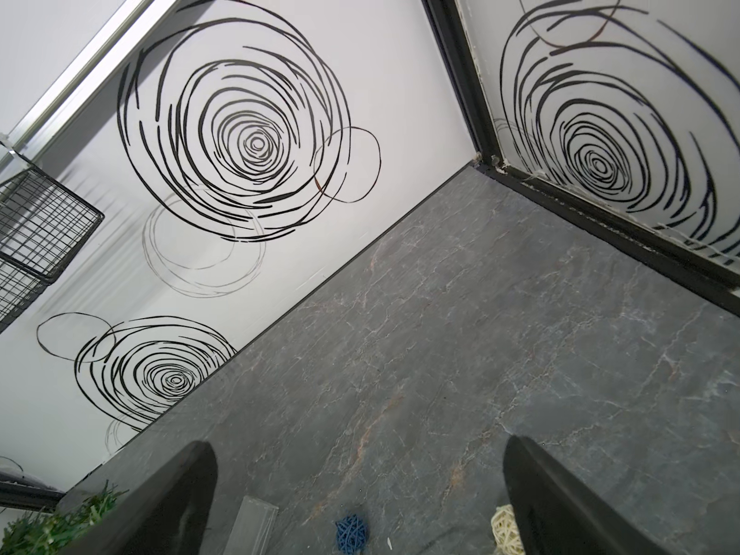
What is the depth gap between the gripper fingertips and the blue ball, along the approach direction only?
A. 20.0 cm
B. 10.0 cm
B.
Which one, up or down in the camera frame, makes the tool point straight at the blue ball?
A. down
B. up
A.
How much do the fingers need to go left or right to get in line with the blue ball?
Left: 0.9 cm.
